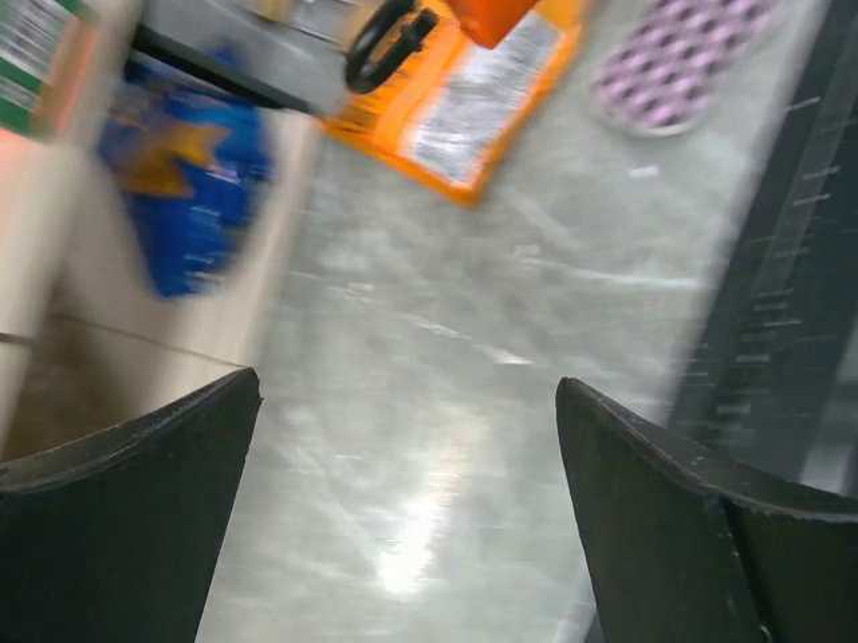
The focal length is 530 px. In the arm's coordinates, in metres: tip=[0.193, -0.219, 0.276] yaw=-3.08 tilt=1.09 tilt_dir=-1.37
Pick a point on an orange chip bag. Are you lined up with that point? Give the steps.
Orange chip bag: pixel (443, 121)
Going straight down, the gripper lands at: (510, 413)
Error right in the image ≈ -0.043 m
Error up in the image ≈ 0.226 m
Image right, in the arm's axes = (cos(yaw), sin(yaw)) = (cos(-3.08), sin(-3.08)) = (-0.998, -0.062)
Image up, in the arm's axes = (-sin(yaw), cos(yaw)) = (0.062, -0.998)
Move = error right × image right + error up × image up = -0.043 × (-0.998, -0.062) + 0.226 × (0.062, -0.998) = (0.057, -0.223) m
Goal = tip + move = (0.193, -0.219) + (0.057, -0.223) = (0.250, -0.442) m
Distance to move = √(0.057² + (-0.223)²) = 0.230 m
Lined up (within 0.02 m)? 0.230 ≥ 0.02, so no
